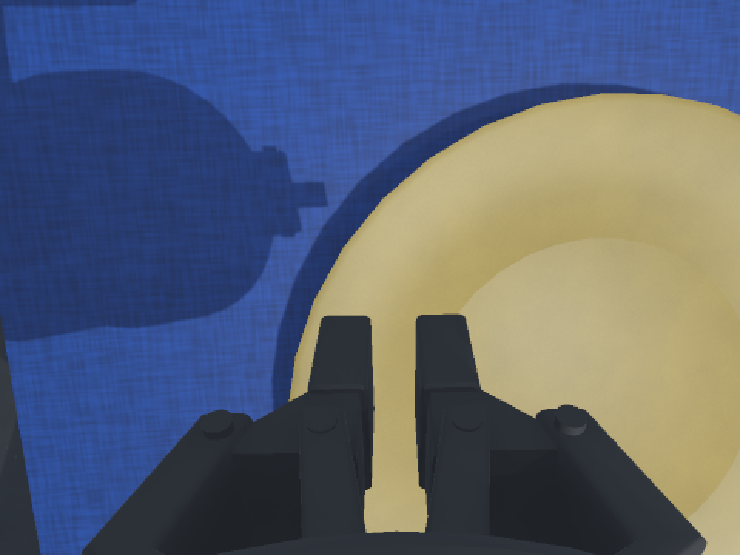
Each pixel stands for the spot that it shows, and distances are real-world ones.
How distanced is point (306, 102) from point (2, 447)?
103.6 cm

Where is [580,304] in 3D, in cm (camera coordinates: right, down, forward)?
(8.8, 1.1, 21.6)

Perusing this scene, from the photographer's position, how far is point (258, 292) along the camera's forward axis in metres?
0.215

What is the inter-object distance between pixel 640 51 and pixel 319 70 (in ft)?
0.417

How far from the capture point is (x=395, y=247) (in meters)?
0.198

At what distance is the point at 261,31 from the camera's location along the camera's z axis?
0.652 feet

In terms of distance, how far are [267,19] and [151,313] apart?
0.122 m

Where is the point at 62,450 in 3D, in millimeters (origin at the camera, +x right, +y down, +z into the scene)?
(-126, 71, 223)

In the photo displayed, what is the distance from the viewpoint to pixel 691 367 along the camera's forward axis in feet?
0.730

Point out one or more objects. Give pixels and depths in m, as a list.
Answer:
- plate (640, 310): 0.218 m

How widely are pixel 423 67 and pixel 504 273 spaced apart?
0.088 m

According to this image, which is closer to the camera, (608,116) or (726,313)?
(608,116)

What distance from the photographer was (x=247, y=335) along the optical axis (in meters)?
0.218

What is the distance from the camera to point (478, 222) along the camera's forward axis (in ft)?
0.662

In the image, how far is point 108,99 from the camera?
0.660 feet

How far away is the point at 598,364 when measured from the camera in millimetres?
221
